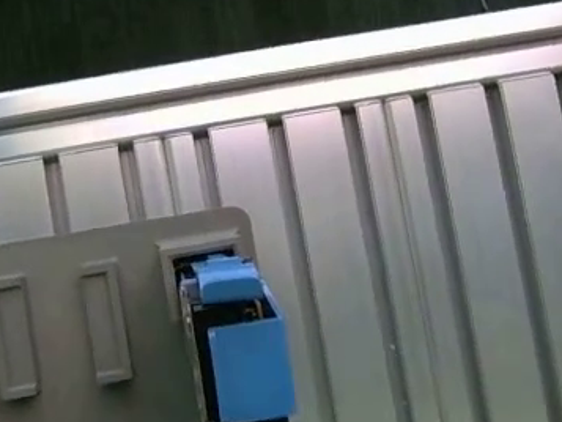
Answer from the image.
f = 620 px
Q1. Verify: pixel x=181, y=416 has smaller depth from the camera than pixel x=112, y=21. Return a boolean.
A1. true

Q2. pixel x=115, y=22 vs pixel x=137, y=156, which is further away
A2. pixel x=115, y=22

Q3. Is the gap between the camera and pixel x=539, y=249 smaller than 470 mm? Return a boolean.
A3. true

